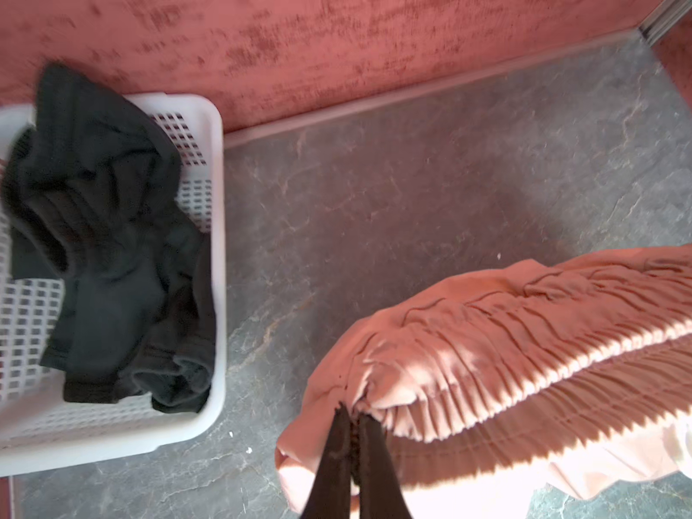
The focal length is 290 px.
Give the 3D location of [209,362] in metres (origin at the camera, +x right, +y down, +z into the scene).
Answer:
(-0.116, 0.083, 0.255)

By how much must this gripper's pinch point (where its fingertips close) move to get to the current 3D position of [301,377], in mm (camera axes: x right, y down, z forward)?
(-59, 93, 288)

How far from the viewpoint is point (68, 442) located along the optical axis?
27.0 centimetres

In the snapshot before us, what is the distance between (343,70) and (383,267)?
283mm

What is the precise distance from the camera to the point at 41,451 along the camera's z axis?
0.27 m

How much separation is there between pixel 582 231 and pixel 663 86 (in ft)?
1.10

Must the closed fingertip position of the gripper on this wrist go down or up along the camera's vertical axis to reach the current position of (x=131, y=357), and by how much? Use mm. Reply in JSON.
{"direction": "down", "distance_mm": 55}

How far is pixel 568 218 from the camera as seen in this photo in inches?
17.60

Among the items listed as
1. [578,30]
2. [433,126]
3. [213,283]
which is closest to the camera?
[213,283]

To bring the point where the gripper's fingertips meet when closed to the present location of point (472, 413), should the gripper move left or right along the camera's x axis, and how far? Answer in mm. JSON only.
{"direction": "right", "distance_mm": 43}

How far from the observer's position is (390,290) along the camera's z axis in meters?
0.41

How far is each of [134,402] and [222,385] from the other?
0.468 feet

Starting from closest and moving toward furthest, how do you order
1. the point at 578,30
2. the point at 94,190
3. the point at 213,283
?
1. the point at 213,283
2. the point at 94,190
3. the point at 578,30

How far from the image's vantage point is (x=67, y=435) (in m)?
0.28

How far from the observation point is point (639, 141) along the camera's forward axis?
1.586ft

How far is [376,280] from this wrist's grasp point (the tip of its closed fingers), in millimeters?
325

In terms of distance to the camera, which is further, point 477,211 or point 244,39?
point 477,211

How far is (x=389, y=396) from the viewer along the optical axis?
86 millimetres

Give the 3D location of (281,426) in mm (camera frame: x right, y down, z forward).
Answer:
(-80, 195, 369)

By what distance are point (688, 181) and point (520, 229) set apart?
1.038 feet

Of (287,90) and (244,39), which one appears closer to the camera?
(244,39)

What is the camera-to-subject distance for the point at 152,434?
0.879 ft

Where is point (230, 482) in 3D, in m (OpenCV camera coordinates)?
(-0.137, 0.250, 0.354)

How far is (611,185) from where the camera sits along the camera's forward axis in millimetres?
463

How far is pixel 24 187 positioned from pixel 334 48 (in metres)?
0.39

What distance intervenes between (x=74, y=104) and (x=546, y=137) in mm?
638
